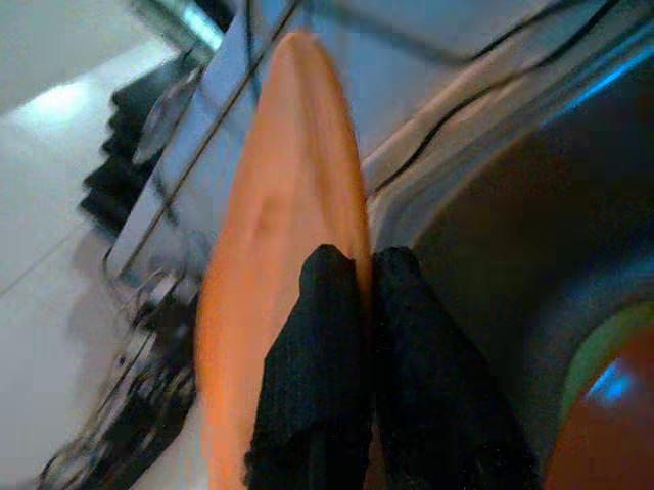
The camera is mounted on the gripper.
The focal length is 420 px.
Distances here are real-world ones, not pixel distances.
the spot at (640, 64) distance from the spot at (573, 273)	16.5 cm
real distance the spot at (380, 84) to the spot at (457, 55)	7.7 cm
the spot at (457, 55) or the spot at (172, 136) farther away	the spot at (172, 136)
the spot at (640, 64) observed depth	25.2 cm
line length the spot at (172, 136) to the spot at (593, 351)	49.4 cm
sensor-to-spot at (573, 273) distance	34.5 cm
